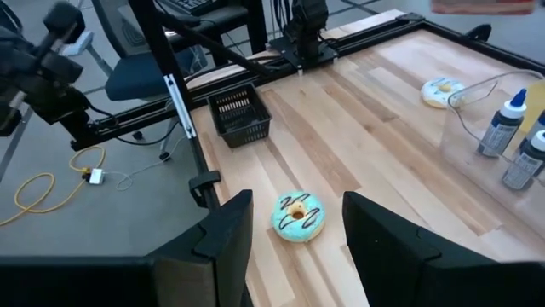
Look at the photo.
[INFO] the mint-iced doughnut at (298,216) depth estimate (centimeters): 42.2
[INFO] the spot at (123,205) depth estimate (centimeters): 174.4
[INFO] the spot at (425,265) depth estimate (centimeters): 5.8
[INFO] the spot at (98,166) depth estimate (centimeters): 204.7
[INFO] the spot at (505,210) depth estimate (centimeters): 40.2
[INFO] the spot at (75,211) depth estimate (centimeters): 176.5
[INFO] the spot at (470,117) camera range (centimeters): 54.1
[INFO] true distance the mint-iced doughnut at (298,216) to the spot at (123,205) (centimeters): 166.6
